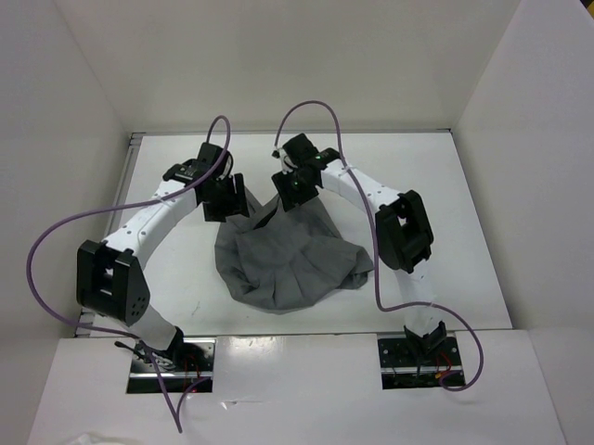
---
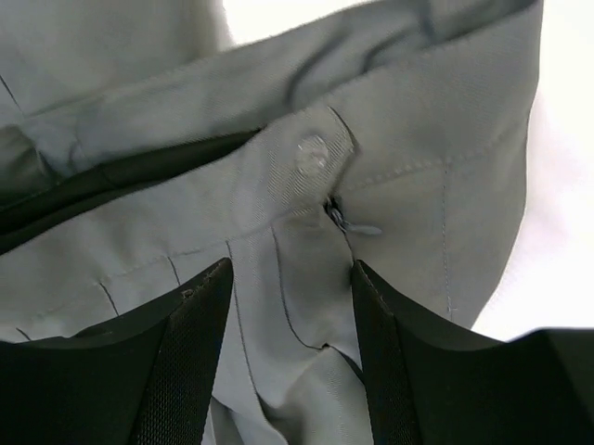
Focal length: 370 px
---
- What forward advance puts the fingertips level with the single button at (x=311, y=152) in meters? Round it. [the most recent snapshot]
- Looks like 0.03 m.
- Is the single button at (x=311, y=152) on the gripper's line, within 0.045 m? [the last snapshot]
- Yes.
